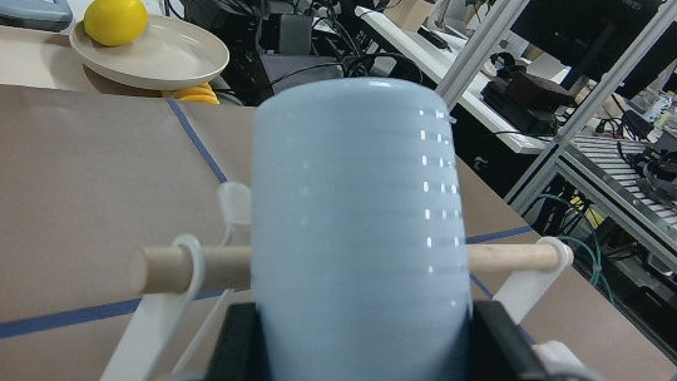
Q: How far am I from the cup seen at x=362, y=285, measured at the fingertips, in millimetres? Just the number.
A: 39
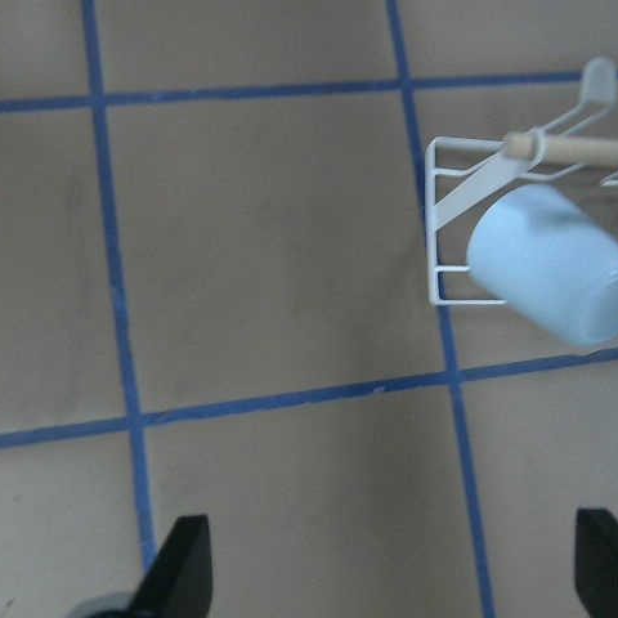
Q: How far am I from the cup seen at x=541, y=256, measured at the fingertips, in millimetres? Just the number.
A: 222
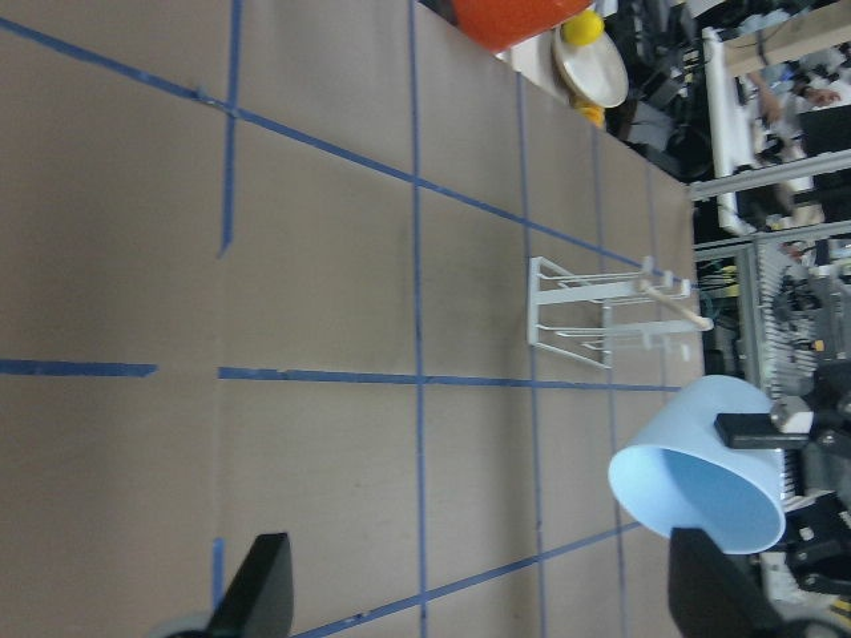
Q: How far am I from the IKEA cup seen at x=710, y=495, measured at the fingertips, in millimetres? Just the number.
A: 330
